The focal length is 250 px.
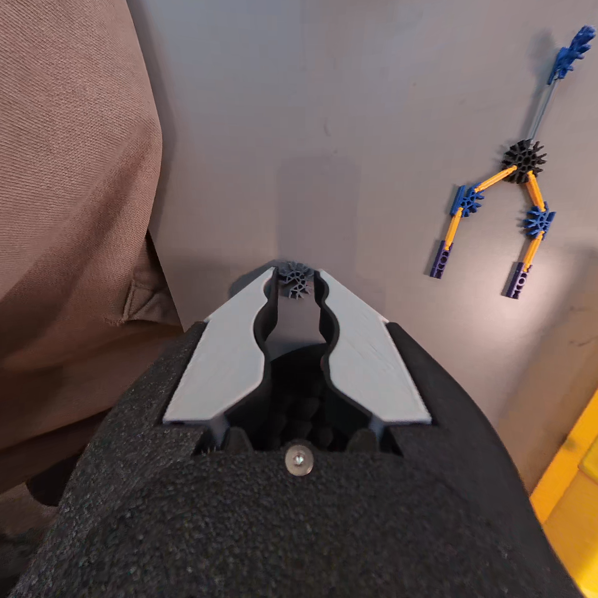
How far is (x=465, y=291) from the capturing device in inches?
6.32

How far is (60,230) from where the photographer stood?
101 mm

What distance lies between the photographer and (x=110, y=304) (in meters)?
0.13

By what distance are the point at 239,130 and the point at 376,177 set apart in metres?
0.08

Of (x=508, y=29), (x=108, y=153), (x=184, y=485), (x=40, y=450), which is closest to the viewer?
(x=184, y=485)

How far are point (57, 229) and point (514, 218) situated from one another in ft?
0.77

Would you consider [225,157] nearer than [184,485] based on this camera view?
No

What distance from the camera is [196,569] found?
0.127 ft

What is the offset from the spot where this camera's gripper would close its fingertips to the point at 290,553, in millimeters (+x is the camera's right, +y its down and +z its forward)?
(-1, 55, -112)

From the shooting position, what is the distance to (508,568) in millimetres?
39

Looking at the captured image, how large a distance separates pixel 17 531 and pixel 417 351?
6.077 ft

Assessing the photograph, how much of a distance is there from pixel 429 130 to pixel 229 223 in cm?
12.6

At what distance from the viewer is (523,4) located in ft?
0.43

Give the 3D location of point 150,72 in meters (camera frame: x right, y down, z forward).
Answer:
(-0.078, -0.120, 0.132)

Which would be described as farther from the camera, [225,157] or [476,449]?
[225,157]

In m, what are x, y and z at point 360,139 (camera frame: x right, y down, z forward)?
(0.035, -0.090, 0.142)

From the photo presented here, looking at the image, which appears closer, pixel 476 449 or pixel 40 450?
pixel 476 449

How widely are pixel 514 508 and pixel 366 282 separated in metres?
0.12

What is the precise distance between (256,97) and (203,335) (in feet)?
0.43

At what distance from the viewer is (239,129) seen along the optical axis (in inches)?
5.48

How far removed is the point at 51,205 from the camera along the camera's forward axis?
0.10 m

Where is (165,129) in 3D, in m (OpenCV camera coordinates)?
(-0.073, -0.093, 0.138)

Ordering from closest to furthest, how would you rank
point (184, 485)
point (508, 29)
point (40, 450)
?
point (184, 485) → point (508, 29) → point (40, 450)

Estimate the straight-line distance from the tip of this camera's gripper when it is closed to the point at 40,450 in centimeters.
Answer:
19.8

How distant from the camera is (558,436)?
0.18 m

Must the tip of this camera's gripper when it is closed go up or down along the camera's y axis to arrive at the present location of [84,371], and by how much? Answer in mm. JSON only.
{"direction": "down", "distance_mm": 59}

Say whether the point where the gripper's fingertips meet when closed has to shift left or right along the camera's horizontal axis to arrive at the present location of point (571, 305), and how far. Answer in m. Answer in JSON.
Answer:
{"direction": "right", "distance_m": 0.179}
